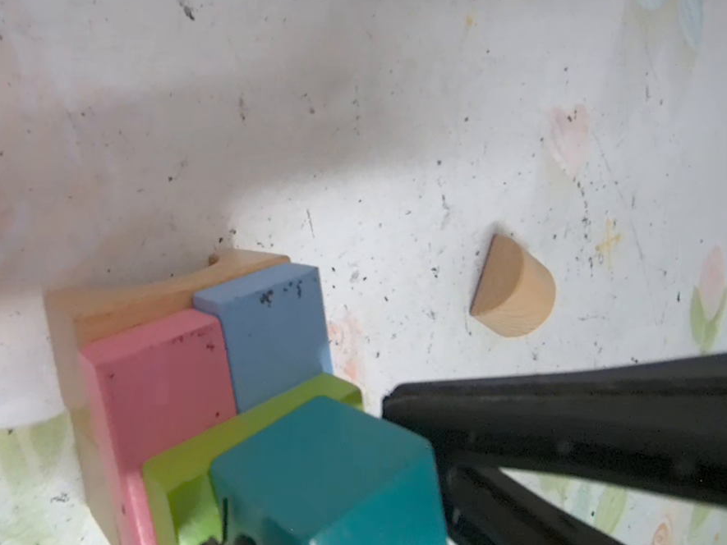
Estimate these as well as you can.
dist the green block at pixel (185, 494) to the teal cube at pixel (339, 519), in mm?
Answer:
Straight line: 33 mm.
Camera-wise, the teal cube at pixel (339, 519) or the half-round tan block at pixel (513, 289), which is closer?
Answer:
The teal cube is in front.
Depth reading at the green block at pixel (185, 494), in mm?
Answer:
Its depth is about 100 mm.
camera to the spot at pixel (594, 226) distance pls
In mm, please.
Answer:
Approximately 321 mm.
